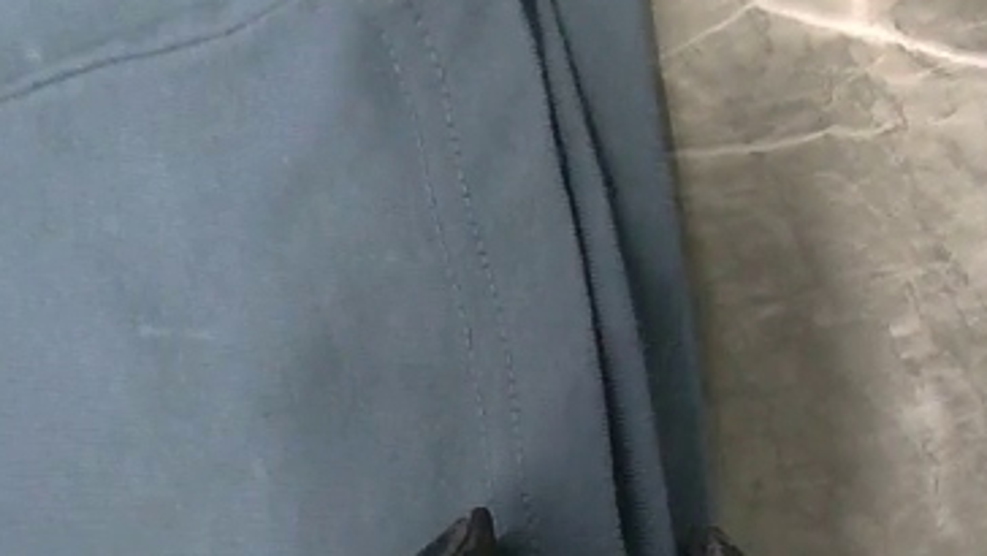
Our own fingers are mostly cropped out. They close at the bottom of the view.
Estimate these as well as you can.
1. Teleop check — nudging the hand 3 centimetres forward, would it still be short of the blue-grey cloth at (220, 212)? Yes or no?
yes
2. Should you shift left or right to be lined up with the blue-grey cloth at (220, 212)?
left
